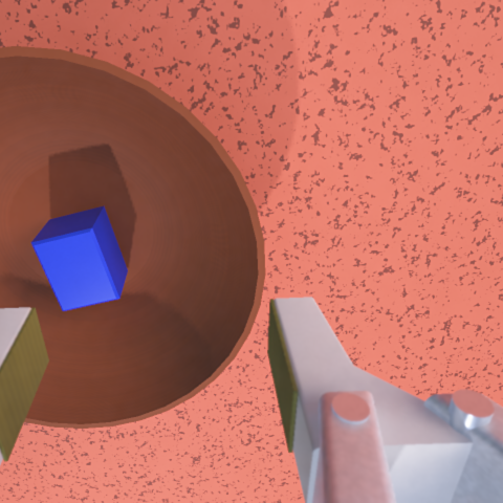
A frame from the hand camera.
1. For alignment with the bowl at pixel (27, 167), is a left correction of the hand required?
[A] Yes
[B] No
[A] Yes
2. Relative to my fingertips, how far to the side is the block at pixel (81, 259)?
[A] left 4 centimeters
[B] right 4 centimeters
[A] left 4 centimeters
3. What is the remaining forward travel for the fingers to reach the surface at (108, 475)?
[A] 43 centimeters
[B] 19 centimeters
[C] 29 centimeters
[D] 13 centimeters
[D] 13 centimeters
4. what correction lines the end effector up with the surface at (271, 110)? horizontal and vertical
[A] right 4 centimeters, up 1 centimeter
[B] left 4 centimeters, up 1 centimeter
[A] right 4 centimeters, up 1 centimeter
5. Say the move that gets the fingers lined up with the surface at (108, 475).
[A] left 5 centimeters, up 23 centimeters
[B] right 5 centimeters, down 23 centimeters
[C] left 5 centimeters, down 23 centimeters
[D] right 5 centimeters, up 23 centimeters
[C] left 5 centimeters, down 23 centimeters
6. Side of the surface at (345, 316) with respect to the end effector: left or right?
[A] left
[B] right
[B] right
